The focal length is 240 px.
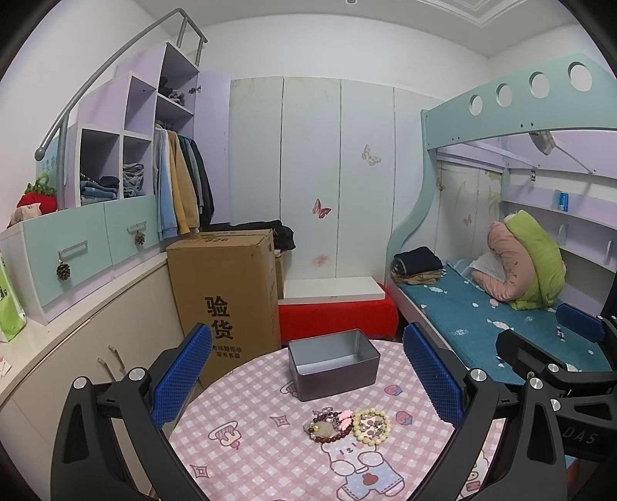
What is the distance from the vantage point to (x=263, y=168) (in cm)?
151.0

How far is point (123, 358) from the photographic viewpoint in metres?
0.57

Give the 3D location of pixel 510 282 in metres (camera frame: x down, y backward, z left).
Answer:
(0.147, -1.061, -1.216)

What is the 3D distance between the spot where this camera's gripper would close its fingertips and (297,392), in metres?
0.29

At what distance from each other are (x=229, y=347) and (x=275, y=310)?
311 mm

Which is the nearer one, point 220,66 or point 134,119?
point 134,119

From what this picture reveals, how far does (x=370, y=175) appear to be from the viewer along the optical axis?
1.56 m

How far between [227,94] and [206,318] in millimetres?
1427

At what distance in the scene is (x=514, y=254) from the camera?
3.519 feet

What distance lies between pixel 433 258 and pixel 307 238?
2.935ft

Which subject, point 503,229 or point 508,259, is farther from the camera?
point 503,229

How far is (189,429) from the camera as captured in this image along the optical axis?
0.876 ft

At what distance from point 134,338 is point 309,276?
1272mm

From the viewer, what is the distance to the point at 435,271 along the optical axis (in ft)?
4.88

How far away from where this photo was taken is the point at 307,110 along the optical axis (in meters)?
1.41

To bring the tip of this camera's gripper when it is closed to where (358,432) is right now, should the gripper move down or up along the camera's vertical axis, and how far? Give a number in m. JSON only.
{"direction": "down", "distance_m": 0.221}

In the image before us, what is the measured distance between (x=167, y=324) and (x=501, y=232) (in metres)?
2.01

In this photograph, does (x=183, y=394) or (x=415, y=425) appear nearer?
(x=183, y=394)

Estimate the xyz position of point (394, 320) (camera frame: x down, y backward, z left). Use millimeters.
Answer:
(407, -1475, -559)

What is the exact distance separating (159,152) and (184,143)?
249 millimetres

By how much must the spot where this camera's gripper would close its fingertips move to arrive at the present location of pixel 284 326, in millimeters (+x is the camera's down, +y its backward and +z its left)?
(389, -1300, 156)

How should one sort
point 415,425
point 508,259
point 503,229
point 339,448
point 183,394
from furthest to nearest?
point 503,229
point 508,259
point 415,425
point 339,448
point 183,394

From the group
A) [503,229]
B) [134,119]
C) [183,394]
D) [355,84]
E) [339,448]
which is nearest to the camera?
[183,394]

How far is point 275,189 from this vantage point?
1.56 metres

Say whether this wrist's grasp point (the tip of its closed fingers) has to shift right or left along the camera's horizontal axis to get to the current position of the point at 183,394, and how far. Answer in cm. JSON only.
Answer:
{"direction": "left", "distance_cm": 5.0}

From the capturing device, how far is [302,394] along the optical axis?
1.132ft

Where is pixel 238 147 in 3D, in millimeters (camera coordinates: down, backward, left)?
(-756, -1454, 489)
